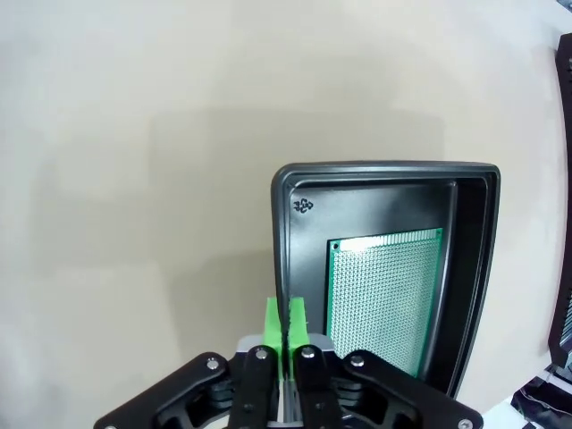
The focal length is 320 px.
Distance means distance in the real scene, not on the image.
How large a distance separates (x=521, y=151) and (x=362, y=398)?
315mm

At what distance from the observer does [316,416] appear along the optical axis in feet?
0.25

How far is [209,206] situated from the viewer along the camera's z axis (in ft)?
0.66

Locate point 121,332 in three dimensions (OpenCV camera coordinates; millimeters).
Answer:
(-116, 80, 196)

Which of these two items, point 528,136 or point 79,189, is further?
point 528,136

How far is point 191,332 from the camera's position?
209 mm

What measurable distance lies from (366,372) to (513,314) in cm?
32.9

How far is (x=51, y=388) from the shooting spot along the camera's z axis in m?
0.18

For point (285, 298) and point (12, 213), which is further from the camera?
point (12, 213)

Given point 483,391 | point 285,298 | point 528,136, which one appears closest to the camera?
point 285,298

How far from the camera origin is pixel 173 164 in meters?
0.19

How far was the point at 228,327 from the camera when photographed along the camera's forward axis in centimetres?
21.6

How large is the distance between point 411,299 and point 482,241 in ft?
0.17

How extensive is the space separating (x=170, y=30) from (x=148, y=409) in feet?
0.69

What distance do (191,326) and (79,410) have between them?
5.37 inches

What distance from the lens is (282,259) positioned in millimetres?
122

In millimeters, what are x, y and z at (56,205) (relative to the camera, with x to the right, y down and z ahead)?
(-151, -9, 174)

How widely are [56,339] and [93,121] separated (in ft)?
0.52

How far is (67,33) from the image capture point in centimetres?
15.7

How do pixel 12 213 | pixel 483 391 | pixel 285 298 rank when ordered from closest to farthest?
pixel 285 298 < pixel 12 213 < pixel 483 391

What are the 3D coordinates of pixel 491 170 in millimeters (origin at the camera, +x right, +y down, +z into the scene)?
(107, -25, 143)

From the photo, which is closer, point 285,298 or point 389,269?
point 285,298

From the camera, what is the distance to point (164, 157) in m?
0.19
